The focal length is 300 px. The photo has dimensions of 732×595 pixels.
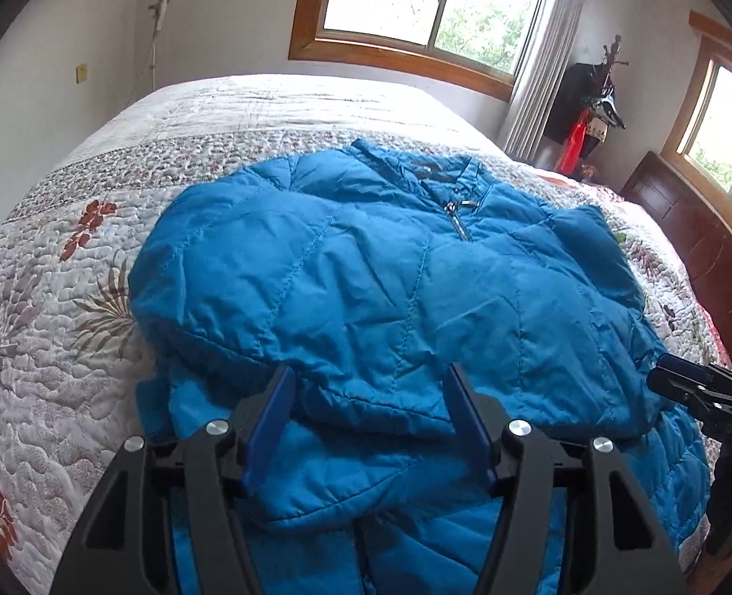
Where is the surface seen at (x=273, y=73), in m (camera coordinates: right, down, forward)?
(-0.528, -1.261, 1.300)

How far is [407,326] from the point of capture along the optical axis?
0.149m

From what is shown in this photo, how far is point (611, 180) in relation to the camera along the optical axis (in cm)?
180.5

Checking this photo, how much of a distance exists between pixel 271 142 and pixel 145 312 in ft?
1.101

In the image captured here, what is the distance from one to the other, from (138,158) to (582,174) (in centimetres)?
273.3

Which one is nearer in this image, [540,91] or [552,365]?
[552,365]

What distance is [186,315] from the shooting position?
12.1 cm

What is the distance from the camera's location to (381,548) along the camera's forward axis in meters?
0.097

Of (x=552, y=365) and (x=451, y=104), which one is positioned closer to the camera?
(x=552, y=365)

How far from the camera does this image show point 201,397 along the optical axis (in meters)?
0.110

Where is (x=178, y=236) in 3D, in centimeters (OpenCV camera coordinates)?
(-11.3, -3.7, 15.5)

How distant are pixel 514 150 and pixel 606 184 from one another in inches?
40.03

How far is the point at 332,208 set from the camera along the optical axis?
0.676 feet

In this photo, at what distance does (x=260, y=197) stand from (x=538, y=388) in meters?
0.210

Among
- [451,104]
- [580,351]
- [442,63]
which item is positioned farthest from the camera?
[451,104]

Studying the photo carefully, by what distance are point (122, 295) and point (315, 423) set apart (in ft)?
0.615

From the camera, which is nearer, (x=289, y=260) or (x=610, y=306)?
(x=289, y=260)

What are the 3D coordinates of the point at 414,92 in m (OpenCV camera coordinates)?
(0.161, -0.692, 0.845)

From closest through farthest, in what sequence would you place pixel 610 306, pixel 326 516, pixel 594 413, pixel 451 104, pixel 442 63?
pixel 326 516
pixel 594 413
pixel 610 306
pixel 442 63
pixel 451 104

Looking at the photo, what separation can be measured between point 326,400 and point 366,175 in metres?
0.244

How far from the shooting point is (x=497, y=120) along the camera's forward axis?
5.663ft

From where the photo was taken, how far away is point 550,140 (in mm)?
1768

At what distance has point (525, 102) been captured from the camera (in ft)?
4.889
